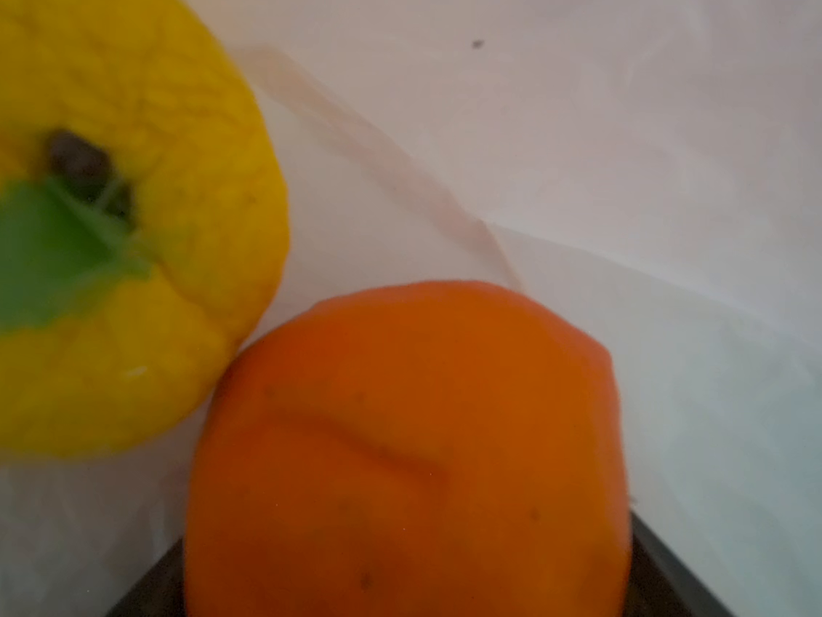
[INFO] lateral and vertical gripper move to the yellow fruit at pixel (1, 36): left 4.8 cm; up 8.4 cm
[INFO] tool tip to the orange fruit at pixel (408, 500): 3.7 cm
